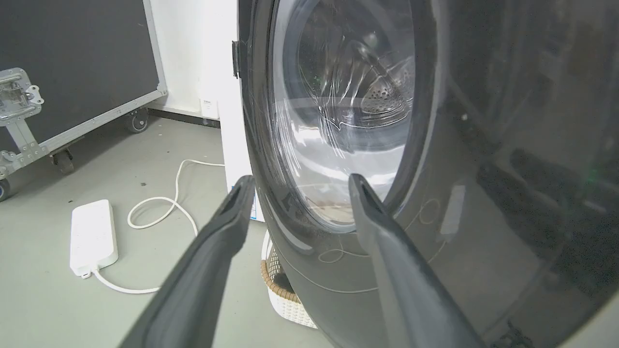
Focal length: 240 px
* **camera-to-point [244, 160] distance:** 58.0cm
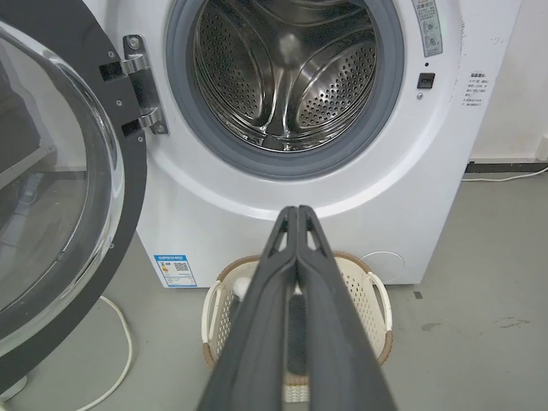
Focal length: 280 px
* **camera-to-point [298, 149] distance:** 50.4cm
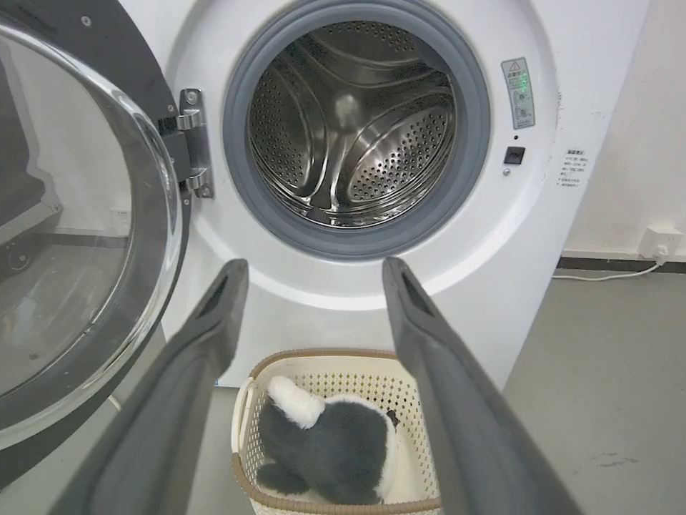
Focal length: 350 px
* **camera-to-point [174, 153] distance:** 39.0cm
